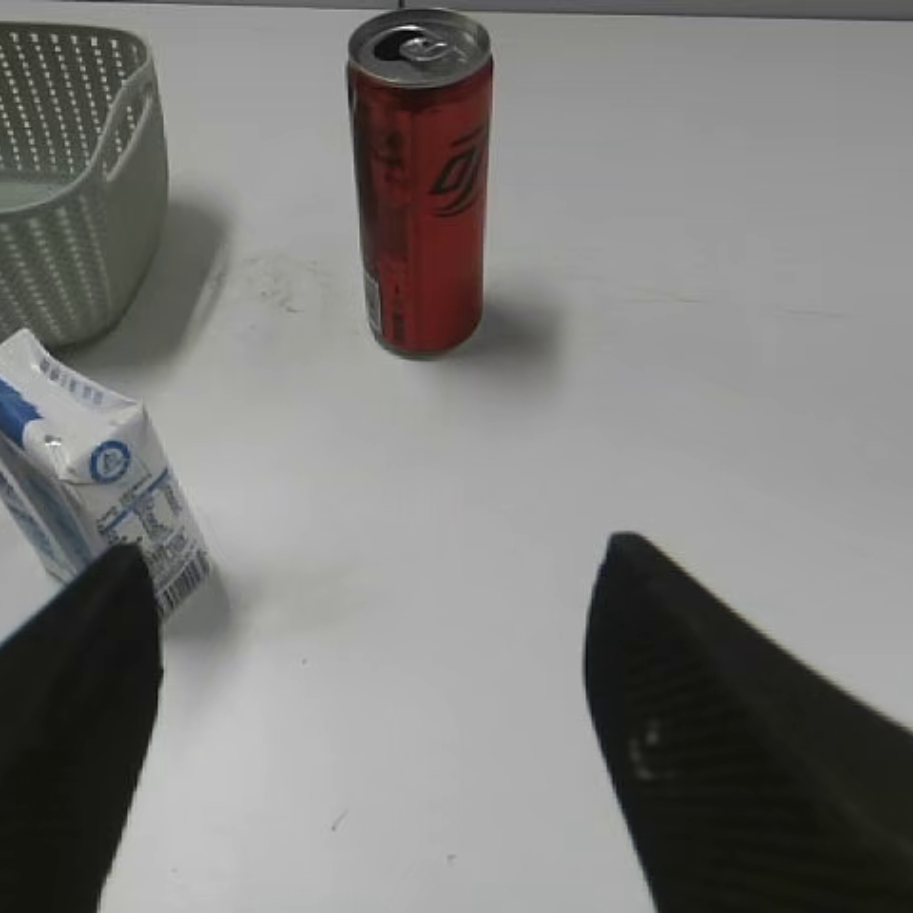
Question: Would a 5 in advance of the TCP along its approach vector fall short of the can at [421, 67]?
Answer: Yes.

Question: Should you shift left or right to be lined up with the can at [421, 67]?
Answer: With the gripper as reference, the can at [421, 67] sits to the right.

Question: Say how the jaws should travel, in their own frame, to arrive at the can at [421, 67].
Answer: The hand-frame displacement from the fingertips to the can at [421, 67] is 0.8 in right, 2.0 in up and 9.7 in forward.

